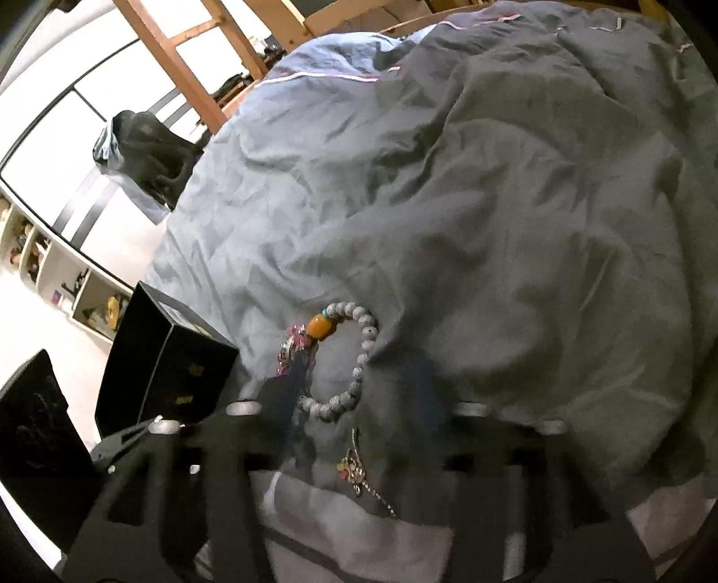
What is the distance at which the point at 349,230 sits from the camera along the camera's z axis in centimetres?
16.9

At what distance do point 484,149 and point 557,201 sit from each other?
66 mm

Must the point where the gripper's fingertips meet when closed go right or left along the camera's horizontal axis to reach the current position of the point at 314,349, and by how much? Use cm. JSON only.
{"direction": "left", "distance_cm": 2.8}

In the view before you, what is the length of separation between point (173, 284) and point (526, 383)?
1.142 ft

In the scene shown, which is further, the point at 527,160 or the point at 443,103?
the point at 443,103

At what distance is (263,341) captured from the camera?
0.189m

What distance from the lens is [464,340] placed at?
4.58 inches

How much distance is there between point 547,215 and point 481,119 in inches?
3.71

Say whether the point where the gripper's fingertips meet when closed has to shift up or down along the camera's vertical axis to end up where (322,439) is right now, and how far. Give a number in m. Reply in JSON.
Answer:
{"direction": "down", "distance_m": 0.046}

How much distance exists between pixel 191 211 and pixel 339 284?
11.06 inches

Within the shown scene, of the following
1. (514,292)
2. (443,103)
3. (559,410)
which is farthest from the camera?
(443,103)

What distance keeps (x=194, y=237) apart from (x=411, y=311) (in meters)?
0.268

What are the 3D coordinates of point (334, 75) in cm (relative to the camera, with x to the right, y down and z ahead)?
(-4.0, -33.8, 34.0)

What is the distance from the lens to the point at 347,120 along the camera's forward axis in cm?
28.0

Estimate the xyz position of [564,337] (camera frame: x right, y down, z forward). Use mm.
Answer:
(81, 18, 86)

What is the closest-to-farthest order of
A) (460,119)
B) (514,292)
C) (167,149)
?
(514,292), (460,119), (167,149)

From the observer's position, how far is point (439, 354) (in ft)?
0.392

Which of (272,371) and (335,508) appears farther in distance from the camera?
(272,371)

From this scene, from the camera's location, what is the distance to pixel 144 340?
22.3 centimetres

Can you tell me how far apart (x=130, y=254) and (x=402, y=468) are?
7.085 ft

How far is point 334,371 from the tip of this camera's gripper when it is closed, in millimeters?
28

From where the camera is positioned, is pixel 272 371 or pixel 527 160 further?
pixel 272 371

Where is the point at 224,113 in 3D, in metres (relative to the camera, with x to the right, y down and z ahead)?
(-0.333, -0.436, 0.524)

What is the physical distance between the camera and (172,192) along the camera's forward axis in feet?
3.663

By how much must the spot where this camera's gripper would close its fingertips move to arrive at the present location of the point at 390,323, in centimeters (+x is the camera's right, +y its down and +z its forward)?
(1.4, -2.0, 0.7)

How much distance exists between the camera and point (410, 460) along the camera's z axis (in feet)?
0.357

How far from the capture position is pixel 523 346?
9.7 cm
